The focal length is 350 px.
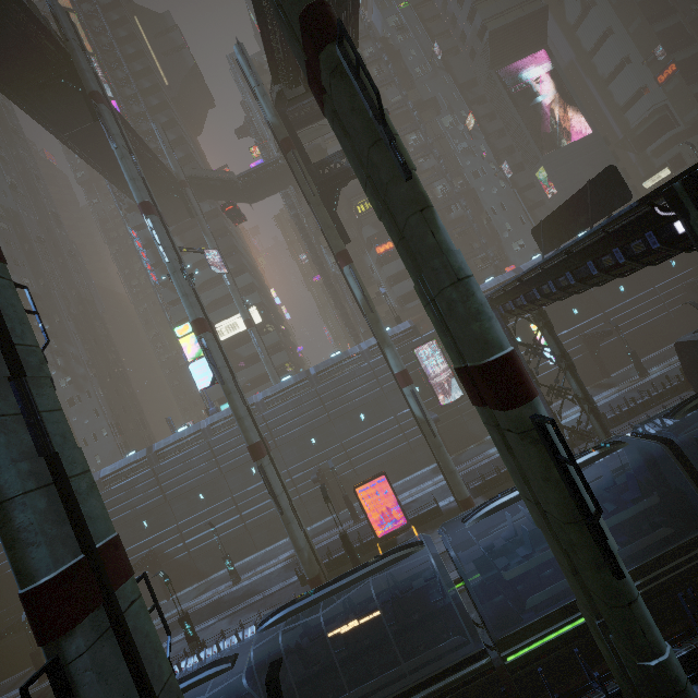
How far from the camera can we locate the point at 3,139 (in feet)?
195

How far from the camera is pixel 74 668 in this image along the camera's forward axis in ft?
22.3

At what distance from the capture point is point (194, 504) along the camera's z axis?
113 ft

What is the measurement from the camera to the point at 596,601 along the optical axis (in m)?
7.57

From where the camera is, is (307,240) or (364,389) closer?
(364,389)

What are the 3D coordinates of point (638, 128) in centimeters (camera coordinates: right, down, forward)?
(5209, -3973, 6278)

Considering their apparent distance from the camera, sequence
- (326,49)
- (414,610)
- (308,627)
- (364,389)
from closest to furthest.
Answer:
1. (326,49)
2. (414,610)
3. (308,627)
4. (364,389)

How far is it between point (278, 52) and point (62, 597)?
25.4m

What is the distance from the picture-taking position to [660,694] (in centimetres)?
677

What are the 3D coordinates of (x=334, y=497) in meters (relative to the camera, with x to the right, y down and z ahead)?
(-1.44, 14.56, 34.12)

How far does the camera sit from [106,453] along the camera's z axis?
160 ft

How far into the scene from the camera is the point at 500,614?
12391mm

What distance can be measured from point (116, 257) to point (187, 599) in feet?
238

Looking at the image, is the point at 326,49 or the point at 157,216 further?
the point at 157,216

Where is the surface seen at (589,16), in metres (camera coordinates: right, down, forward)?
(42.36, -58.49, 61.47)

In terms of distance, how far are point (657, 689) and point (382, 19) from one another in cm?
7326

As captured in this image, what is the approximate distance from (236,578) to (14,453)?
27.7 meters

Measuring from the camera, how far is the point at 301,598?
12.0 meters

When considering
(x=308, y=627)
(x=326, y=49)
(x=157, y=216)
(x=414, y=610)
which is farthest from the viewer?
(x=157, y=216)

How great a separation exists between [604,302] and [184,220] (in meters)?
52.9

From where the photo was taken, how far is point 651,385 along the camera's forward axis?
92.9 ft

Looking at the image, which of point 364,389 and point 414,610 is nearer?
point 414,610

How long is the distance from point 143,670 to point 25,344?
829 cm
